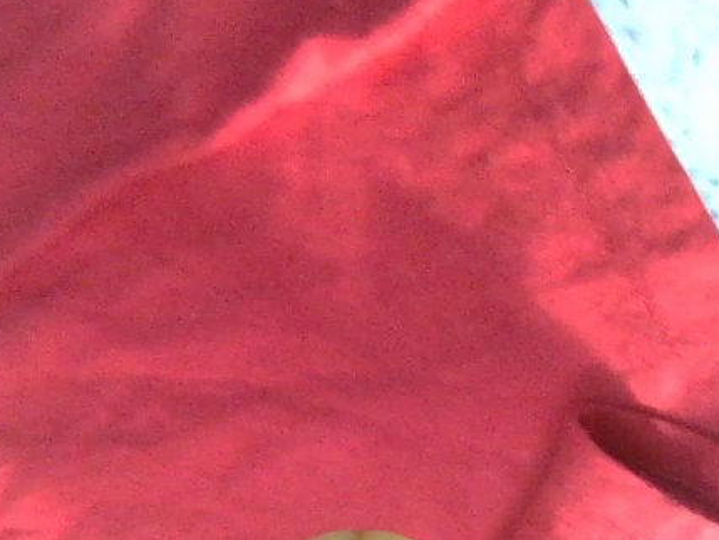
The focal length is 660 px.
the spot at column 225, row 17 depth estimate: 15.5 centimeters
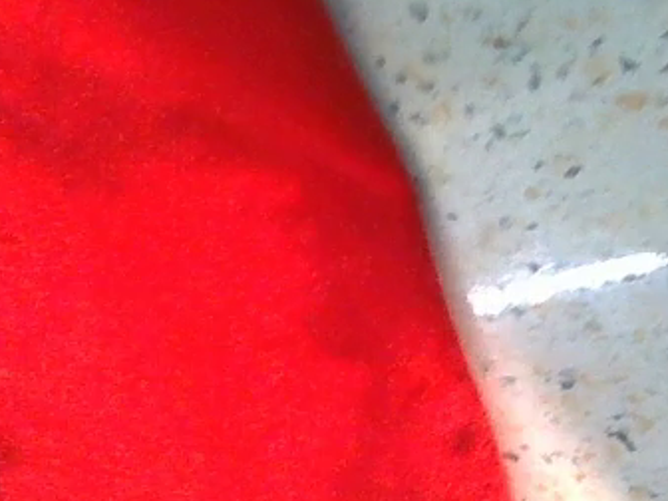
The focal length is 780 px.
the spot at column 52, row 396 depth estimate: 16.8 centimeters
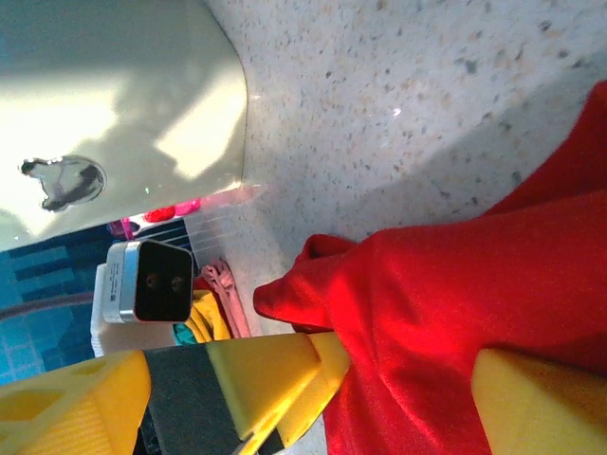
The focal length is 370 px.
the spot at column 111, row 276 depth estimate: 18.5 centimeters
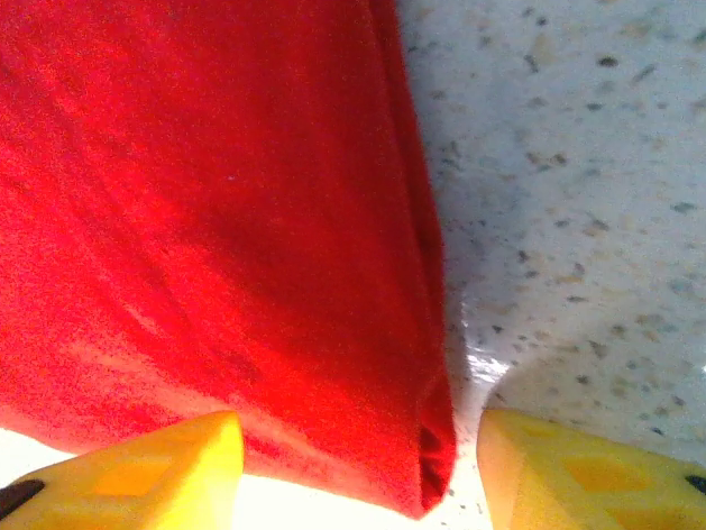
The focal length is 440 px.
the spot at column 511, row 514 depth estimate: 7.6 centimeters
